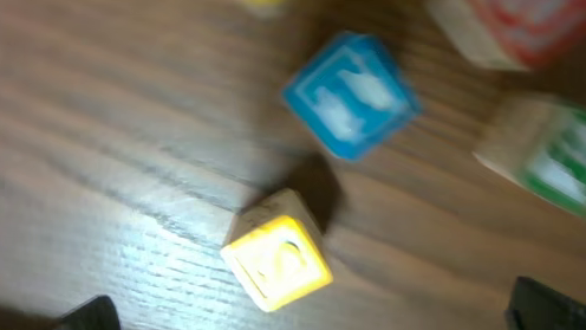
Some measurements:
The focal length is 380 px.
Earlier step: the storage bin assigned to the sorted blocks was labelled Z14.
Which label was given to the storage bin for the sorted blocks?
The storage bin for the sorted blocks was labelled Z14.

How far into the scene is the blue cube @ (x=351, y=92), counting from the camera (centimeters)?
12.1

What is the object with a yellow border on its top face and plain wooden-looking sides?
A small toy block

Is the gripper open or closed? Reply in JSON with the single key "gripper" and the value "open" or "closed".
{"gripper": "open"}

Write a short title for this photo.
Colourful blocks on a wooden table

